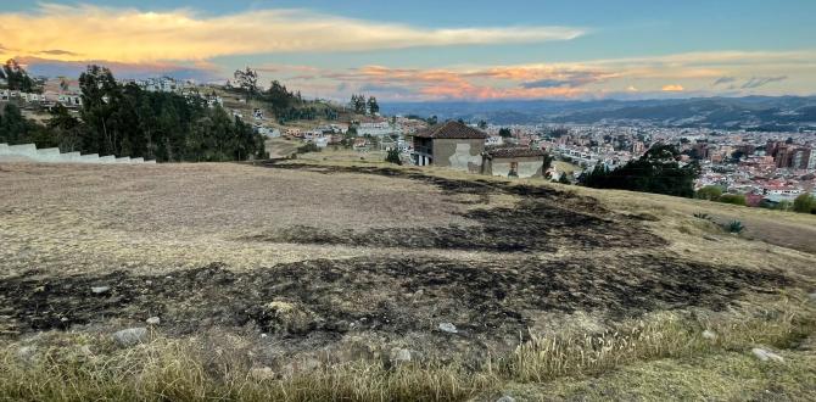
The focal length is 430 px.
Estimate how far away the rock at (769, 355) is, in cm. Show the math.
Edge pixels: (751, 350), (784, 361)
Real span ≈ 41.2 cm
Span in pixels = √((784 - 751)² + (361 - 350)²) = 35 px
Distance = focal length · real span / span in pixels = 430 · 41.2 / 35 = 506.2 cm
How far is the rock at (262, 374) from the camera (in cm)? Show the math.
Edge pixels: (251, 375), (274, 372)
Real span ≈ 26.2 cm
Span in pixels = √((274 - 251)² + (375 - 372)²) = 23 px
Distance = focal length · real span / span in pixels = 430 · 26.2 / 23 = 489.8 cm
